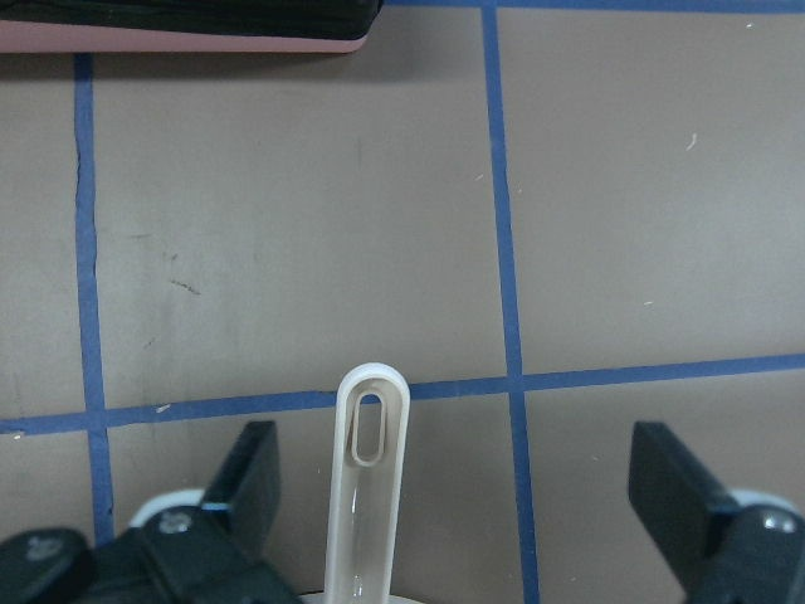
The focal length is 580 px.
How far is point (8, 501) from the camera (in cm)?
30.8
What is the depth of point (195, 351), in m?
0.328
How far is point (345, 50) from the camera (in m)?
0.352
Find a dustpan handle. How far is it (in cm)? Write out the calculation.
Position in the image: (365, 487)
Opposite edges: (331, 482), (399, 486)
Size in the image = √((399 − 331)² + (486 − 482)²) = 68 px
Physical size ≈ 3.9 cm
Depth = focal length × physical size / size in the image = 580 × 3.9 / 68 = 33.3 cm
